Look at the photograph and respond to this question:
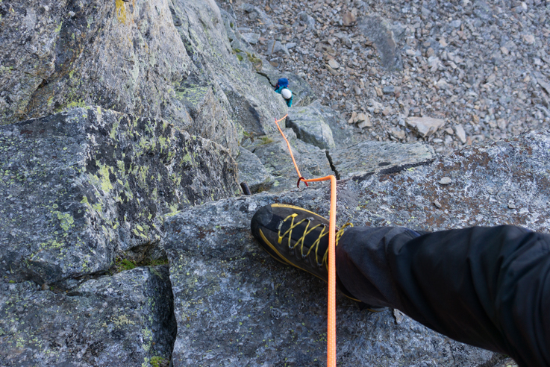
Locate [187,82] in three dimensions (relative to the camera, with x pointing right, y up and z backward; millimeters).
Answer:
(-969, 1121, -4457)

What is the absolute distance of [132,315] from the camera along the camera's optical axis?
7.97ft

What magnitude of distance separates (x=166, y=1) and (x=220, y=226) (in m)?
3.16

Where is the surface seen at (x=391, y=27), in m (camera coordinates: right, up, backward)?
(2.58, 3.48, -8.98)

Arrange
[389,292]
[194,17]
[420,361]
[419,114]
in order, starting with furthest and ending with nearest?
[419,114] → [194,17] → [420,361] → [389,292]

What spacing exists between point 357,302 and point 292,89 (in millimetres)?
6232

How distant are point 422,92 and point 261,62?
3574mm

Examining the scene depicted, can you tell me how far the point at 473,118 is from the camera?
8.72 meters

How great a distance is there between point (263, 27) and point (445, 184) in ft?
23.2

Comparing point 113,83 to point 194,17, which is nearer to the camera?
point 113,83

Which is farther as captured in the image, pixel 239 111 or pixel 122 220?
pixel 239 111

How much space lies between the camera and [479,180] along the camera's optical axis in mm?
2928

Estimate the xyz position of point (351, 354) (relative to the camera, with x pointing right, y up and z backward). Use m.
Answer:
(0.45, -1.01, -2.41)

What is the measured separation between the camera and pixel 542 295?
1394 millimetres

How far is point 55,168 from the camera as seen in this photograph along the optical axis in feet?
8.41

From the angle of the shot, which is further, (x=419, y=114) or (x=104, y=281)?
(x=419, y=114)

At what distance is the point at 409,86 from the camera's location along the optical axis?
8.71 metres

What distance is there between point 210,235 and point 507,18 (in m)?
10.1

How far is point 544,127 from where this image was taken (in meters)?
8.81

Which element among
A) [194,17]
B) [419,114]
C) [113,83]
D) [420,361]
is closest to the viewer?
[420,361]

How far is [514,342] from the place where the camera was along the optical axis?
1.46m

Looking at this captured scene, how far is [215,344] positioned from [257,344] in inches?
9.9

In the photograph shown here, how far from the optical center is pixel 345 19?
9087 millimetres
